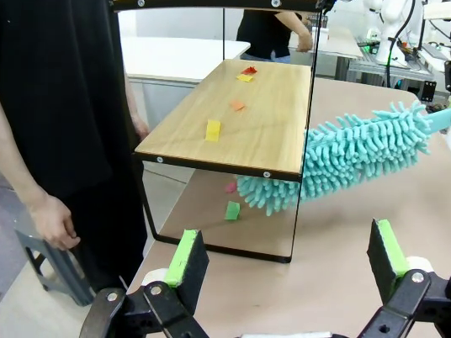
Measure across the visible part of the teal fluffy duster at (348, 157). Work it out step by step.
Real size ≈ 8.6 cm
Endpoints: (338, 126), (358, 183)
Apparent size = √((358 - 338)² + (183 - 126)²) = 60 px
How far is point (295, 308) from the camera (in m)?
0.343
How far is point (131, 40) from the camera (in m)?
1.525
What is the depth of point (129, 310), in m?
0.087
